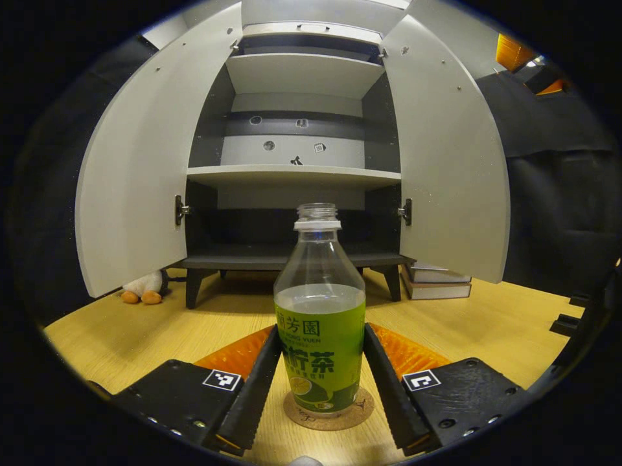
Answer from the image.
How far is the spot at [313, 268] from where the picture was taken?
Around 113 mm.

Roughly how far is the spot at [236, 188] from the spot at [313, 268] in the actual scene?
Around 521 mm.

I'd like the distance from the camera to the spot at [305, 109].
Around 607 mm.

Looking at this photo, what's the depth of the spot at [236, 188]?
Around 556 mm.

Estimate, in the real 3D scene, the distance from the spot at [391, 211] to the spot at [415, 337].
Around 319 mm.

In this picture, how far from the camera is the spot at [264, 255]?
Around 440 mm.

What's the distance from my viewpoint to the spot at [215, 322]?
Around 348 mm.

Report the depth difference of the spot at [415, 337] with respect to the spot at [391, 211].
Around -177 mm.

